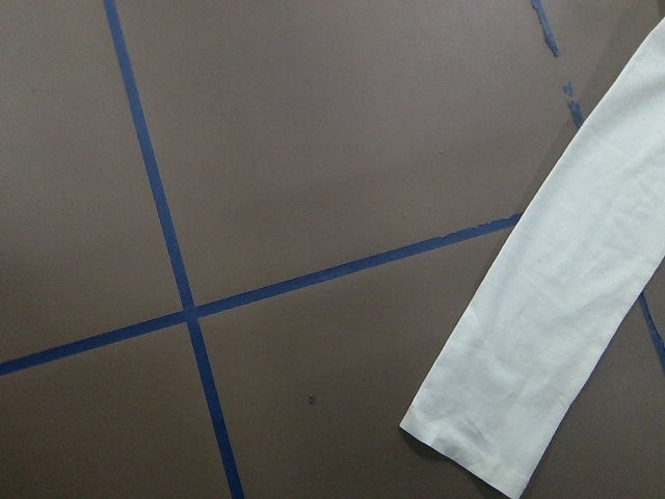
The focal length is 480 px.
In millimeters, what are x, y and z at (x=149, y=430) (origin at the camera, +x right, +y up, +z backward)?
(-151, -146, -396)

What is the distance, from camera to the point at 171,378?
0.403 metres

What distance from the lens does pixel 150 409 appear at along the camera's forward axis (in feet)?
1.306

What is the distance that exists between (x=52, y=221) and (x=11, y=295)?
69mm

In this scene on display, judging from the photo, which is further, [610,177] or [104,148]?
[610,177]

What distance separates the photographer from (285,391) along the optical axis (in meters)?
0.409

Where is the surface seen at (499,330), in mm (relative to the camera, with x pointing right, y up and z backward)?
(148, -69, -430)

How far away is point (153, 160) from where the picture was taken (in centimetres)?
42.6

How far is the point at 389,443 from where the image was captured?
41.1 cm

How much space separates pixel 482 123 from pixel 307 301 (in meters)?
0.236

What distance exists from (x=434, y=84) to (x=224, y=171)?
21.3 cm

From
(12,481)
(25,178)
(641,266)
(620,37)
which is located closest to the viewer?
(12,481)

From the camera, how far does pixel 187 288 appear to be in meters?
0.414

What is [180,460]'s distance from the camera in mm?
395

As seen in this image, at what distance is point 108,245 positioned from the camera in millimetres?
413

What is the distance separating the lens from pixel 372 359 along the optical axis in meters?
0.419

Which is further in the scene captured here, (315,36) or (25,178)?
(315,36)

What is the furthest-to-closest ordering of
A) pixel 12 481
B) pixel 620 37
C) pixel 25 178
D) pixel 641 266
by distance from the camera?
pixel 620 37 → pixel 641 266 → pixel 25 178 → pixel 12 481

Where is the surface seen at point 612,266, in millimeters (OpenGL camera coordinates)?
(259, -13, -448)

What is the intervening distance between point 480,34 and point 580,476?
41.7 centimetres

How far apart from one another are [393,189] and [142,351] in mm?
259

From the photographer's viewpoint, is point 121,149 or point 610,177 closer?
point 121,149

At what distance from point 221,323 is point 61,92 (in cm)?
25.0
